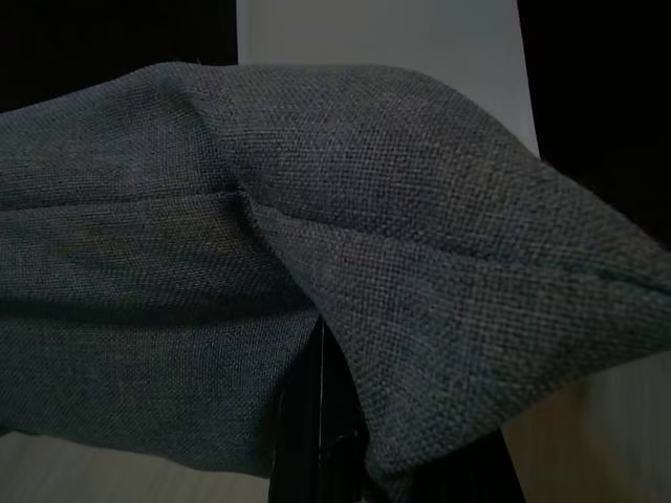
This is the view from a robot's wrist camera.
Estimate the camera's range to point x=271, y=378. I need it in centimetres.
The depth is 10 centimetres.
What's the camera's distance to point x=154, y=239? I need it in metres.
It's roughly 0.09 metres from the lens.
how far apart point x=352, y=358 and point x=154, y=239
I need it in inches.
approx 2 inches
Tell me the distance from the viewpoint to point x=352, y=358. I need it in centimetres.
Point x=352, y=358 sits about 6 centimetres away.
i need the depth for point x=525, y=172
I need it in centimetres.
Its depth is about 6 centimetres.
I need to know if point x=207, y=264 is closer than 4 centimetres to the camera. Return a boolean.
false
